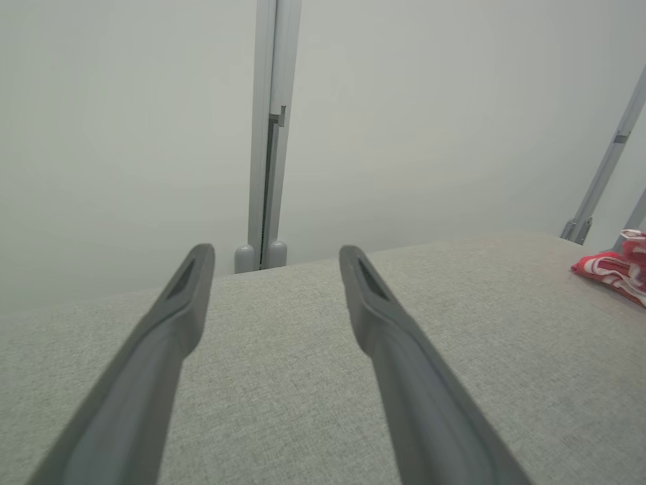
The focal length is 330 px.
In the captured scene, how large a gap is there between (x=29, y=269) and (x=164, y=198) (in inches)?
9.58

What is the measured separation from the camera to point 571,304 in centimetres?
35.5

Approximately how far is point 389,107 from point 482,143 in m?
0.299

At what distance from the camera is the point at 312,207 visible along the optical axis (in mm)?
681

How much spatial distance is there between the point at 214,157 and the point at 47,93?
0.799ft

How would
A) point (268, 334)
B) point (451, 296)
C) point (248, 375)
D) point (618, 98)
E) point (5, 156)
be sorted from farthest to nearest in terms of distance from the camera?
point (618, 98) → point (5, 156) → point (451, 296) → point (268, 334) → point (248, 375)

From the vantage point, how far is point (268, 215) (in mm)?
648

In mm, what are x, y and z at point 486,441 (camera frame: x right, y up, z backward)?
(26, -32, -56)

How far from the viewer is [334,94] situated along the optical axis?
58.6 centimetres

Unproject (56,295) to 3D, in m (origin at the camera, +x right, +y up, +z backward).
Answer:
(-0.456, -0.092, -0.520)

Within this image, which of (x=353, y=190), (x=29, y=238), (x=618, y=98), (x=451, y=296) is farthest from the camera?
(x=618, y=98)

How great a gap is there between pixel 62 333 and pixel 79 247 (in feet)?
1.080

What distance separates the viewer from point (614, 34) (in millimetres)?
844

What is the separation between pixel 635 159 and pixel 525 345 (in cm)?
115.7

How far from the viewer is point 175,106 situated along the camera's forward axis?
47.4cm

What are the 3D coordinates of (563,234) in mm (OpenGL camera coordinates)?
(815, 28, -1197)

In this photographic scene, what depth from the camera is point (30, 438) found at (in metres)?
0.166

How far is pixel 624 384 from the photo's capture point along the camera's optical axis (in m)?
0.263

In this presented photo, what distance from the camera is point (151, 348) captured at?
66 mm

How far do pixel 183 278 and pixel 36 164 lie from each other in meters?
0.515

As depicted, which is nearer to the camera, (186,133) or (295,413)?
(295,413)

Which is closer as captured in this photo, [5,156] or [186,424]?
[186,424]
